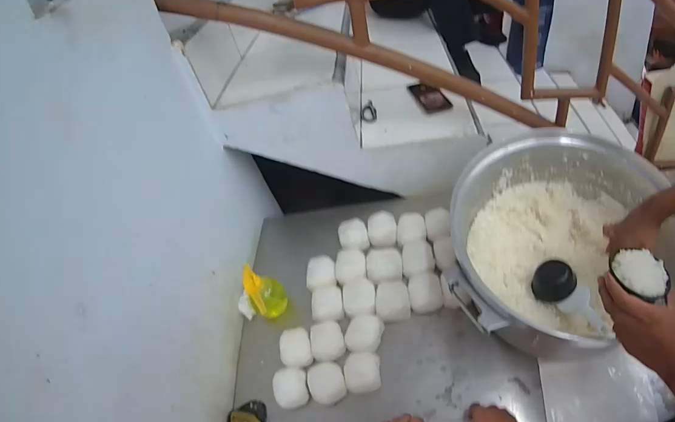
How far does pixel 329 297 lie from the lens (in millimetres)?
841

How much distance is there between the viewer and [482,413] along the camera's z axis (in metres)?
0.539

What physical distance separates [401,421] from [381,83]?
924 millimetres

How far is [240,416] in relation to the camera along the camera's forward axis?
2.302 feet

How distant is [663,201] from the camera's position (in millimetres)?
461

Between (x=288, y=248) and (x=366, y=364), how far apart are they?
1.266 ft

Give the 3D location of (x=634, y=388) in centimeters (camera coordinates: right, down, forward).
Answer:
(58.0, 35.6, 50.3)

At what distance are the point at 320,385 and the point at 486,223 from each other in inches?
18.97

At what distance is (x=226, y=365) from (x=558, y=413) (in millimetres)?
716

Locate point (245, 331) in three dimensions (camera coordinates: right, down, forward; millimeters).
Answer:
(-236, 295, 879)

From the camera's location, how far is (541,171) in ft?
2.482

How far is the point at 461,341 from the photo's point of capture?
2.379 ft

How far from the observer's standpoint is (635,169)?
0.591m

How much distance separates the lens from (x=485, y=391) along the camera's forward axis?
25.05 inches

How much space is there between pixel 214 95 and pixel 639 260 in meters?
0.891

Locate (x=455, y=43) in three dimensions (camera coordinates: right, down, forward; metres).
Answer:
(0.435, -0.657, 1.291)

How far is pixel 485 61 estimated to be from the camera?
4.443 feet
